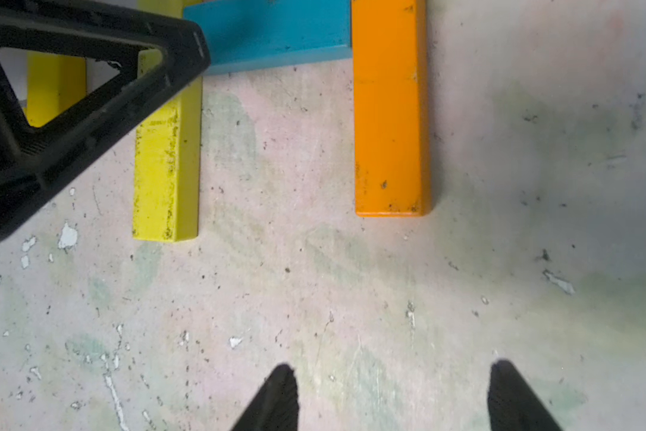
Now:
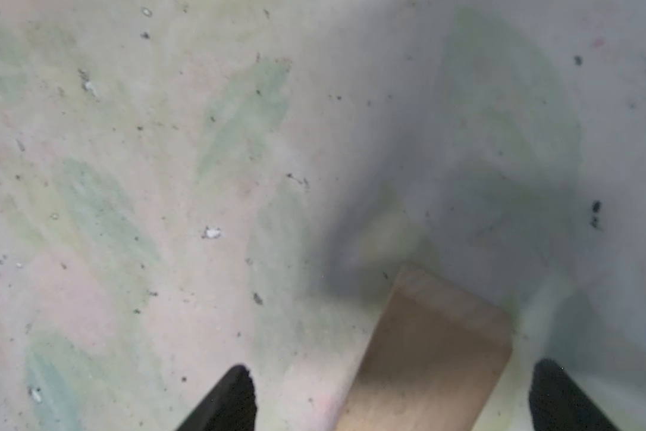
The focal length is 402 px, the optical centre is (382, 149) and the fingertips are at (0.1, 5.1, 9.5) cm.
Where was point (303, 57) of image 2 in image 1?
[599, 403]
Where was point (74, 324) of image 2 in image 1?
out of view
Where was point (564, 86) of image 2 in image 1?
out of view
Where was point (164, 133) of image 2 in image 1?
[457, 381]
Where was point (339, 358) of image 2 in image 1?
out of view
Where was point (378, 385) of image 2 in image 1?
out of view
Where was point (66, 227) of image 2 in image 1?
[338, 392]
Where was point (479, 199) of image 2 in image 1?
out of view
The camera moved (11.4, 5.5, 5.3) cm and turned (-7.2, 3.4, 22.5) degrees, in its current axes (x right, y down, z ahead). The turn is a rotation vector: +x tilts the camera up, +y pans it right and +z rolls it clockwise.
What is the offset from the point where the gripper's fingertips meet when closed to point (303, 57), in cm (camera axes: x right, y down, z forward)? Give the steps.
Same point in image 1: (599, 403)
Lens distortion: small
With the camera's turn undone = (599, 403) rotated by (7.2, -3.4, -22.5) degrees = (623, 245)
Shift in x = 623 − 303 = 320 px
Pixels from centre = 623 − 382 = 241 px
Depth = (focal length × move right − pixels from centre × move ahead) / shift = (402 × 11.4 − 241 × 5.3) / 320 = (4582.8 − 1277.3) / 320 = 3305.5 / 320 = 10.3 cm
Right of the camera ≈ -2.0 cm
Down from the camera ≈ -2.2 cm
Offset = (right, down, depth) − fingertips = (-2.0, -2.2, 10.3) − (0.1, 5.1, 9.5) = (-2.1, -7.3, 0.8) cm
Between the fingers? no
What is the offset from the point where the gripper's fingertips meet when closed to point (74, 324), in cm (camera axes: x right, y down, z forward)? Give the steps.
Same point in image 1: out of view, so can't triangulate
Estimated depth ≈ 14.5 cm
Right of the camera ≈ -11.2 cm
Down from the camera ≈ 5.9 cm
Offset = (right, down, depth) − fingertips = (-11.2, 5.9, 14.5) − (0.1, 5.1, 9.5) = (-11.3, 0.8, 5.0) cm
Between the fingers? no
